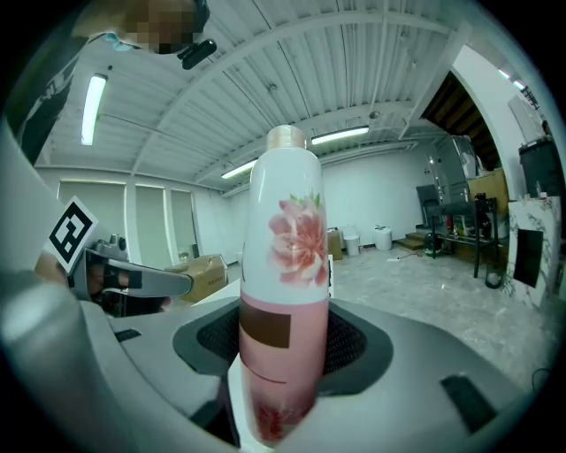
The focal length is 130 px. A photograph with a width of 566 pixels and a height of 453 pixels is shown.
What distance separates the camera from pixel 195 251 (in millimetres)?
3350

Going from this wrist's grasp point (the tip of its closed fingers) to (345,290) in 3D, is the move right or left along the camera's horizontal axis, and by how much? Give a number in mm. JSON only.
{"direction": "right", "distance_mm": 791}

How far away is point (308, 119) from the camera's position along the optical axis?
206.4cm

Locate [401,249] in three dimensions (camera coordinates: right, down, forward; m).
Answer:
(2.654, 0.491, 2.426)

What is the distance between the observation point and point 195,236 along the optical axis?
3356 mm

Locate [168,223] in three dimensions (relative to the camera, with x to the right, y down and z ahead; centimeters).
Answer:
(-278.3, -9.7, 262.1)

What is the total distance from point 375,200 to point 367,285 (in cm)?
264.0

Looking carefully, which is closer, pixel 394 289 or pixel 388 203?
pixel 394 289

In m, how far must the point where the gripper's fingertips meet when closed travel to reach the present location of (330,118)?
2.864

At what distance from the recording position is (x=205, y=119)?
5.308 ft

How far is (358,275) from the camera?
1838 mm

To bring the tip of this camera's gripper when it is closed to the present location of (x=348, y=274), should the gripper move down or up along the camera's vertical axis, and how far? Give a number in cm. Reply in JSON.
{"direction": "down", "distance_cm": 71.5}

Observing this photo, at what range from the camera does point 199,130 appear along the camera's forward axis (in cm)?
178.8

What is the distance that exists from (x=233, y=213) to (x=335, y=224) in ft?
11.275

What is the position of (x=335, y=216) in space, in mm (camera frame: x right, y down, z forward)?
(1448, -311, 3579)

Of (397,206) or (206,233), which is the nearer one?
(397,206)

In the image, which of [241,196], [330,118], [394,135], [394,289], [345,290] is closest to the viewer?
[394,289]

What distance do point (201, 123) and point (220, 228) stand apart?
314.4 cm

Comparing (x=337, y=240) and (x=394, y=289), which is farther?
(x=337, y=240)

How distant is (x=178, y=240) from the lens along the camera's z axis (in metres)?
2.878

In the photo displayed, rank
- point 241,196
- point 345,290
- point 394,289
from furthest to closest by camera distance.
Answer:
point 241,196
point 345,290
point 394,289

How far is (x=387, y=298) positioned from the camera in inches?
42.85

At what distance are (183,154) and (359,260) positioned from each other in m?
4.322

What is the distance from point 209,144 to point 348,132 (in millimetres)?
2732

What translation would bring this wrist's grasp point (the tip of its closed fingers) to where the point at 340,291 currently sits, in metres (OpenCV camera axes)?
(0.723, 0.766, 1.424)

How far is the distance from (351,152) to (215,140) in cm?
314.5

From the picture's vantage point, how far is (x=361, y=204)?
10.869 feet
